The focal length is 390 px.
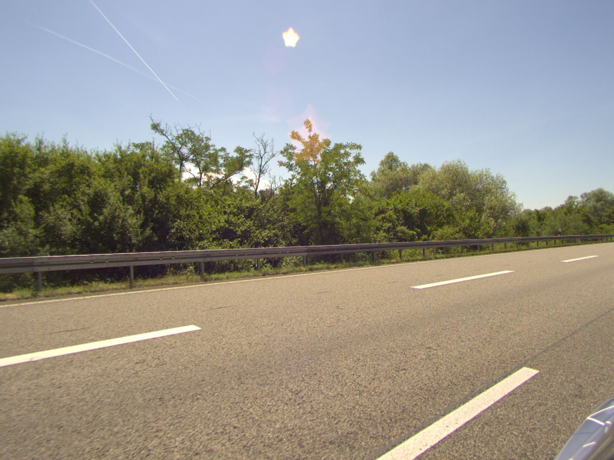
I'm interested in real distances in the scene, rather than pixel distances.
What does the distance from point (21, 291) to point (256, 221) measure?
1012cm

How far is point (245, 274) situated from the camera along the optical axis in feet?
37.9

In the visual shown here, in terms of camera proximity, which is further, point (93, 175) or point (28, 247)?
point (93, 175)

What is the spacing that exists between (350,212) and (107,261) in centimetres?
1091

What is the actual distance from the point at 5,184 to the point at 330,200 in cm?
1296

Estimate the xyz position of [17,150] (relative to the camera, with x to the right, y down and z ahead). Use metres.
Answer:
(-8.06, -2.13, 10.45)

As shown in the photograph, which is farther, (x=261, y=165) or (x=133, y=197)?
(x=261, y=165)

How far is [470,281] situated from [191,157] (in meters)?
15.9

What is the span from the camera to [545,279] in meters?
11.2

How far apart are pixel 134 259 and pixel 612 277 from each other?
43.2 feet

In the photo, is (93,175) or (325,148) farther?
(325,148)

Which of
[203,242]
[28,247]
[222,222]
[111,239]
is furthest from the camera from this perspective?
[222,222]

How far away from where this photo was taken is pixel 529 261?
1670 cm

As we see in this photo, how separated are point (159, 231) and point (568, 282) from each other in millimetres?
12276

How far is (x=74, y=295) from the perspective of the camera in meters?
7.97

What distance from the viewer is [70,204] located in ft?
39.3

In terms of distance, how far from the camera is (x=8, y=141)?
10161mm

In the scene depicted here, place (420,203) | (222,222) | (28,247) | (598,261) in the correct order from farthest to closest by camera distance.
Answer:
1. (420,203)
2. (598,261)
3. (222,222)
4. (28,247)

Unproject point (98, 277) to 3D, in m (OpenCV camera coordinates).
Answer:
(-6.01, 1.32, 10.95)

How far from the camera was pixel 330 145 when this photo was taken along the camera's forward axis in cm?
1977

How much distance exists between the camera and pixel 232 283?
10005mm

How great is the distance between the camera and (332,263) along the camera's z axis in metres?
17.1

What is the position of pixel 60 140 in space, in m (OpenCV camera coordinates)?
(-7.88, -2.76, 12.05)
